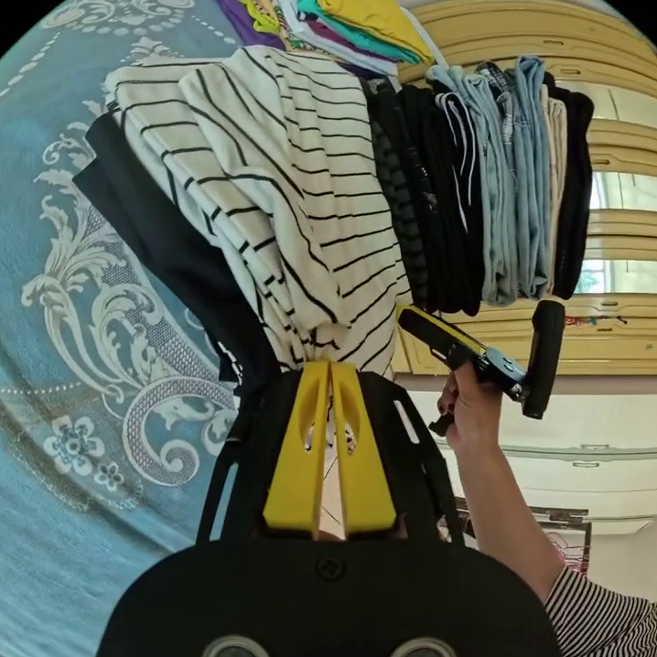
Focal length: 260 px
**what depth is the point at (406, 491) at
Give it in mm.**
61 mm

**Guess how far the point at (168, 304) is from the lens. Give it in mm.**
173 mm

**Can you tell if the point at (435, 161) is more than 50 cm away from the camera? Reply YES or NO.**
NO

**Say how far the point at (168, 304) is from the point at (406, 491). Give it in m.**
0.193 m

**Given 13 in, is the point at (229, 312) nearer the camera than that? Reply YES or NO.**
YES

